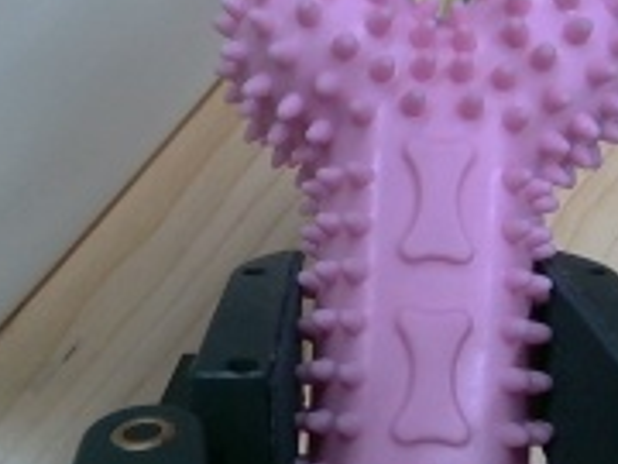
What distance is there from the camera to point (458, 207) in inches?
3.48

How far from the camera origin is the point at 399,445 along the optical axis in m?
0.08

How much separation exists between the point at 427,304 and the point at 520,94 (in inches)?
1.14

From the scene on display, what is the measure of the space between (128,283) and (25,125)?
0.07 metres

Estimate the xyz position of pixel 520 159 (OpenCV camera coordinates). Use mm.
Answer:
(26, -9, 92)

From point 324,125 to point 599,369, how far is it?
0.140 feet

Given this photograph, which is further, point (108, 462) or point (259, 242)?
point (259, 242)

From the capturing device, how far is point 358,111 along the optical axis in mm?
90

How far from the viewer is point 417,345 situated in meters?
0.08

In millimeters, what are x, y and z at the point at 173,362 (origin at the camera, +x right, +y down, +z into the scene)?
(-38, 37, 210)

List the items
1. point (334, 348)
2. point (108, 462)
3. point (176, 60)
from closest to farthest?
point (108, 462) → point (334, 348) → point (176, 60)

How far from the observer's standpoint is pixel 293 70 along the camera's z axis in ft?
0.31

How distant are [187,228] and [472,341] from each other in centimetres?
15.0

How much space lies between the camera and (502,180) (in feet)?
0.30

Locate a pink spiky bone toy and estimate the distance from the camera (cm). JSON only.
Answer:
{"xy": [437, 218], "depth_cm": 8.8}

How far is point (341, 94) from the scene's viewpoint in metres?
0.09

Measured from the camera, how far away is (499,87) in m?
0.09

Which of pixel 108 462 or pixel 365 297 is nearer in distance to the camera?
pixel 108 462
